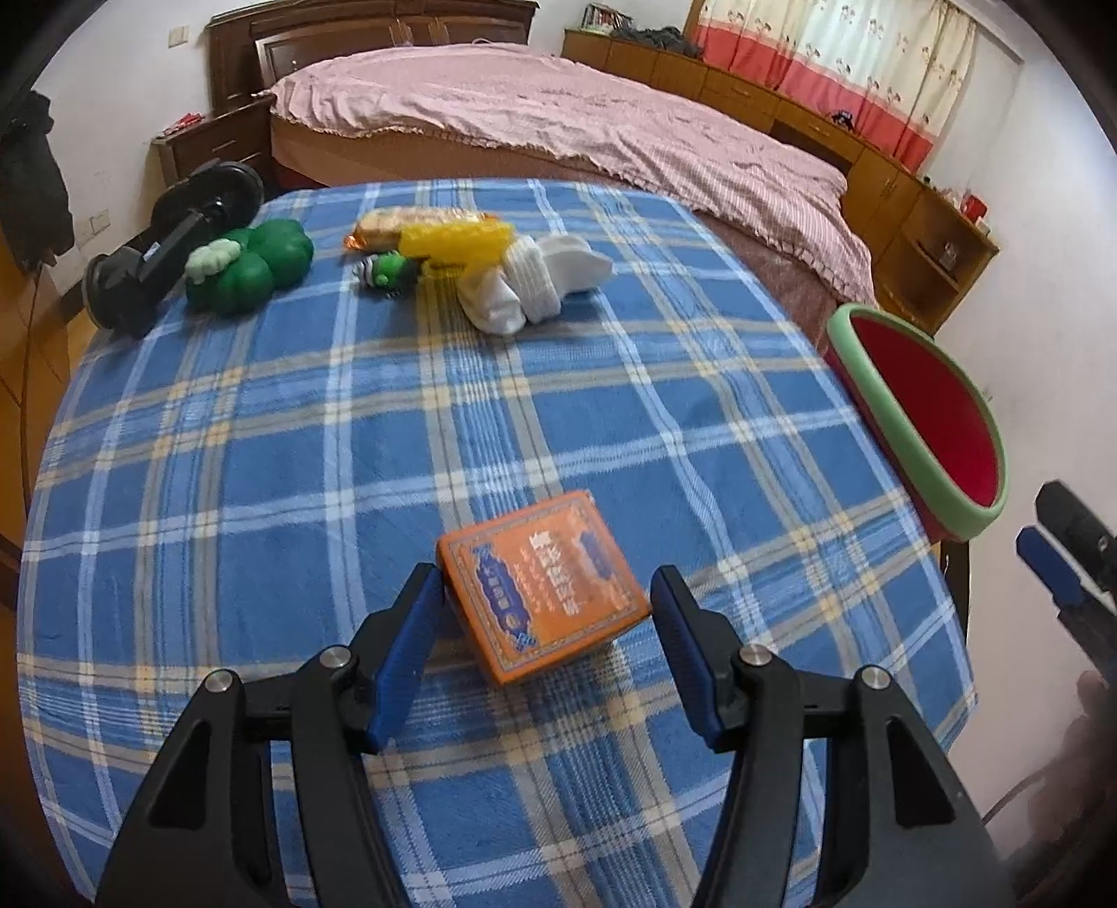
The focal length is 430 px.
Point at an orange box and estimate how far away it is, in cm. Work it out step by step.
Pixel: (541, 578)
Edge pixels: (511, 513), (575, 655)
Apparent span = √((575 - 511)² + (655 - 513)²) = 156 px
Real span ≈ 4.4 cm
Distance = focal length · real span / apparent span = 430 · 4.4 / 156 = 12.1 cm
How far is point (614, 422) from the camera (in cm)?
20.4
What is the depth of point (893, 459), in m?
0.229
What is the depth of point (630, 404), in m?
0.213
